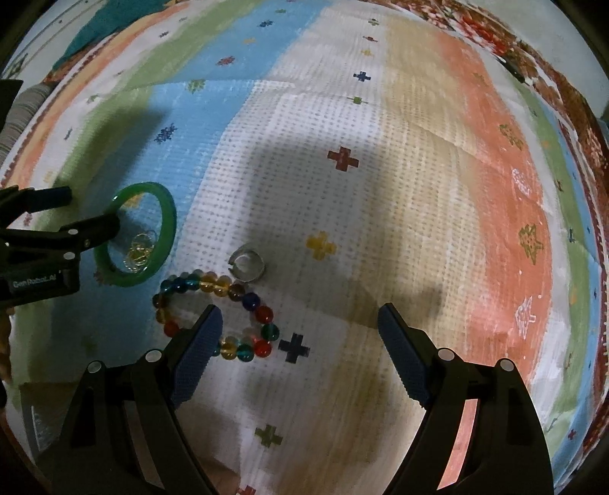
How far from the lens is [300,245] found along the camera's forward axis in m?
0.127

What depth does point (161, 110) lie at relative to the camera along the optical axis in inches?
6.13

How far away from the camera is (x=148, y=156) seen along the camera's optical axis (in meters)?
0.143

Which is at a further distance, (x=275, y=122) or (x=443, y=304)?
(x=275, y=122)

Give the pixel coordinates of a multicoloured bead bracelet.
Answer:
(244, 295)

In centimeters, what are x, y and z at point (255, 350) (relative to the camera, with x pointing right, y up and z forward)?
(-2.5, -5.4, 11.3)

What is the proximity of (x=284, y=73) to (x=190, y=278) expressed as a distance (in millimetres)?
186

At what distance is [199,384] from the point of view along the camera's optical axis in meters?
0.107

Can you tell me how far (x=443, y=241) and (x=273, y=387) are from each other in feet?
0.439

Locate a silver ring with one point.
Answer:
(248,264)

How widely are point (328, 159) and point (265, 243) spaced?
0.218 ft

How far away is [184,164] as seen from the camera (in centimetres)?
14.0

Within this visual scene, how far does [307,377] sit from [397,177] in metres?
0.132

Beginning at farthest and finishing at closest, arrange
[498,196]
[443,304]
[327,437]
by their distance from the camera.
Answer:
[498,196], [443,304], [327,437]

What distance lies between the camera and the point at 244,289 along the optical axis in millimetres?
121

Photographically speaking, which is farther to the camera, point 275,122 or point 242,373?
point 275,122

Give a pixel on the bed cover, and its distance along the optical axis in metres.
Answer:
(381, 190), 0.137 metres

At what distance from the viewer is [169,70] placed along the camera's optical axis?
174 millimetres

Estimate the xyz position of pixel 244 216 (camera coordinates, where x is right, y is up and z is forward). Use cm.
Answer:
(-3.4, 1.9, 13.1)

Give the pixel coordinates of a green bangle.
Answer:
(168, 213)

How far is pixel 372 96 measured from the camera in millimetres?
161
